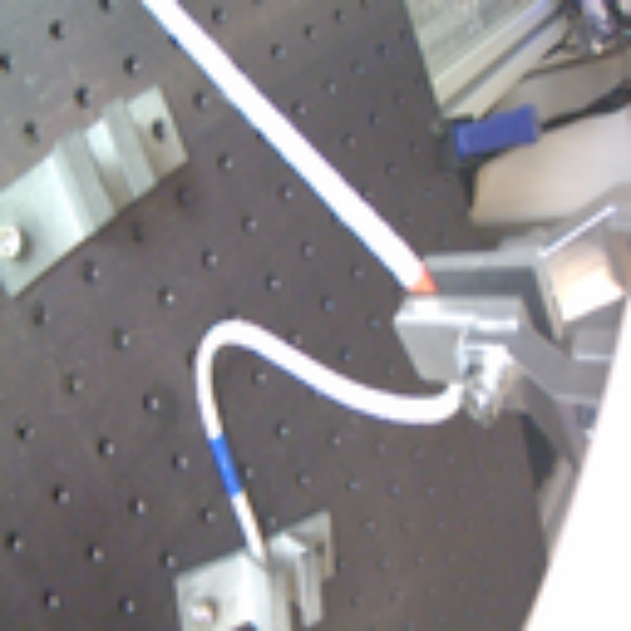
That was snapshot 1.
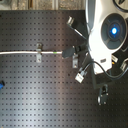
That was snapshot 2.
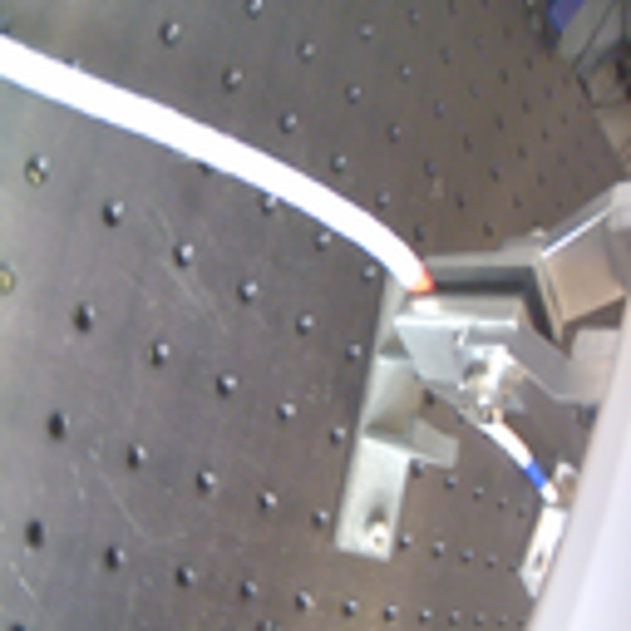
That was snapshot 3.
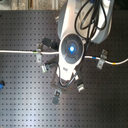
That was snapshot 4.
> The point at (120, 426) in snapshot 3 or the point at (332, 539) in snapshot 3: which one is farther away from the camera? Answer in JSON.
{"estimate": "point at (332, 539) in snapshot 3"}
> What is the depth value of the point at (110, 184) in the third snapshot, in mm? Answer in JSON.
{"estimate_mm": 149}
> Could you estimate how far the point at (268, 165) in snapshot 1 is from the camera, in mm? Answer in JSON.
{"estimate_mm": 257}
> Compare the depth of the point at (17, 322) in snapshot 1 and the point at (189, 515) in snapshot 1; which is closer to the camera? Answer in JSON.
{"estimate": "point at (17, 322) in snapshot 1"}
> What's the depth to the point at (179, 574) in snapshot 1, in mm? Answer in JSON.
{"estimate_mm": 232}
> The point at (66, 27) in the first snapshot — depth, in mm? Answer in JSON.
{"estimate_mm": 195}
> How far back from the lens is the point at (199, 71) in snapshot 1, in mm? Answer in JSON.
{"estimate_mm": 233}
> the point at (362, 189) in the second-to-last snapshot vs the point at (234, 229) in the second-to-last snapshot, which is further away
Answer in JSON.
{"estimate": "point at (362, 189) in the second-to-last snapshot"}
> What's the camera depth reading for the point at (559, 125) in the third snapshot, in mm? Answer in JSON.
{"estimate_mm": 319}
